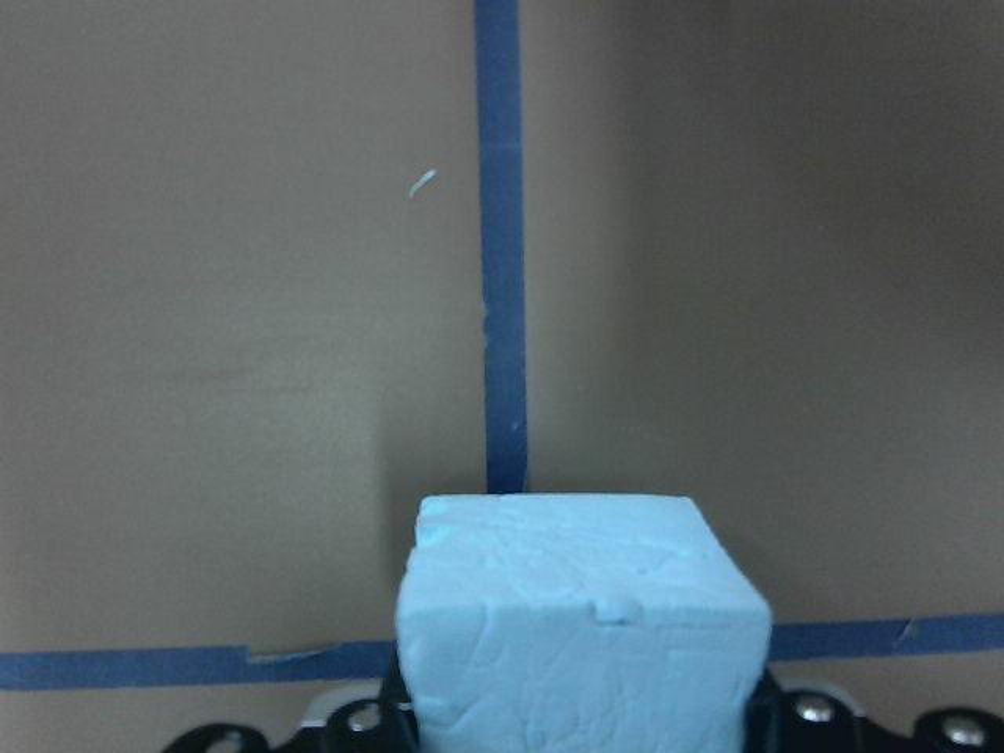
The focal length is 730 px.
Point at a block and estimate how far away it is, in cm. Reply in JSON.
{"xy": [584, 623], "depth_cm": 11.5}
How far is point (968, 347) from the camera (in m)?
0.178
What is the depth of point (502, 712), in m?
0.112
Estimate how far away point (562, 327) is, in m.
0.173
